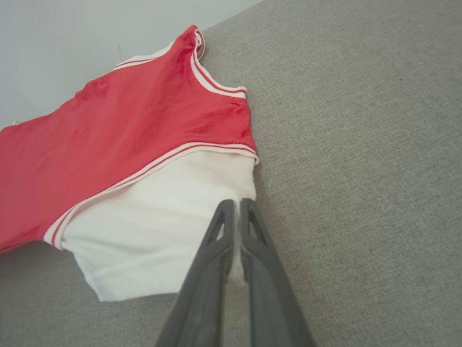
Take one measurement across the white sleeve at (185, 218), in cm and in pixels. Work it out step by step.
Real size ≈ 12.6 cm
Edges: (83, 273), (253, 182)
Size in the image = √((253 - 83)² + (273 - 182)²) = 193 px
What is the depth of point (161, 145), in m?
0.209
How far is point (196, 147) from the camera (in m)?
0.192
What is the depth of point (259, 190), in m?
0.189
